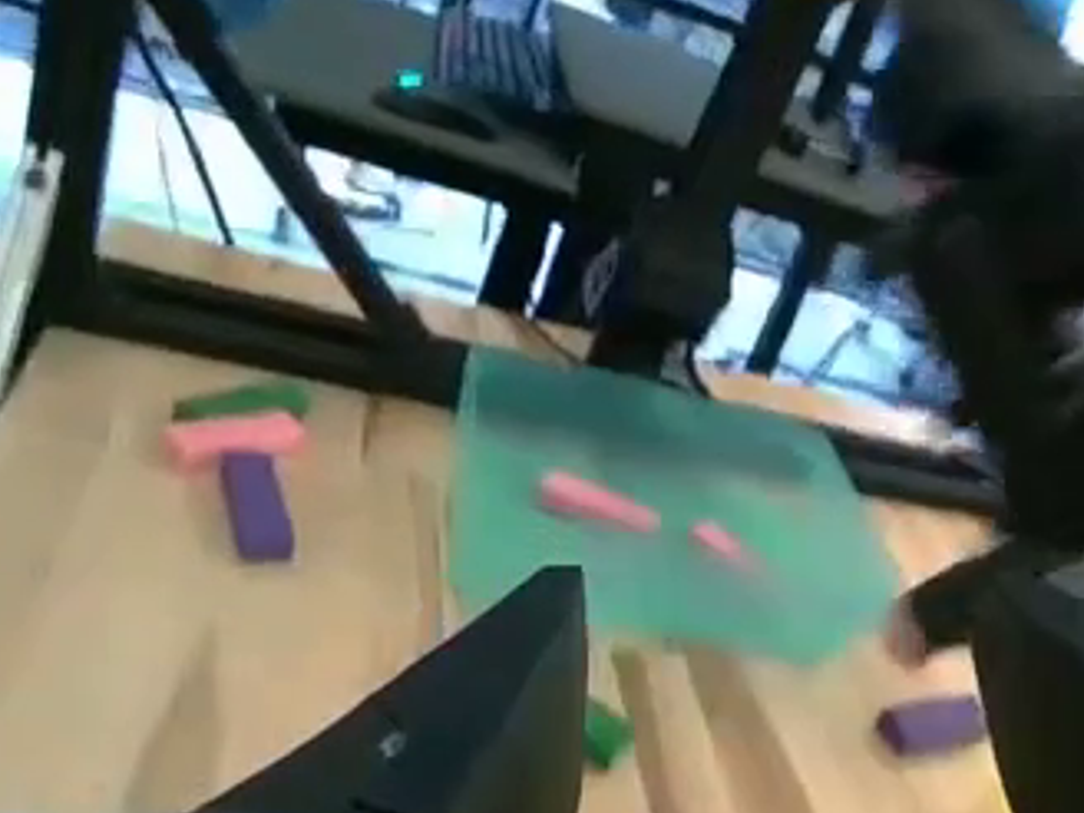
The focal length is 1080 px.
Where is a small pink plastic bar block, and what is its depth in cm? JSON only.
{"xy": [259, 431], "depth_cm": 59.9}
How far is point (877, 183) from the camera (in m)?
1.212
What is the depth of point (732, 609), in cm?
59.1
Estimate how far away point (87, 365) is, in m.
0.611
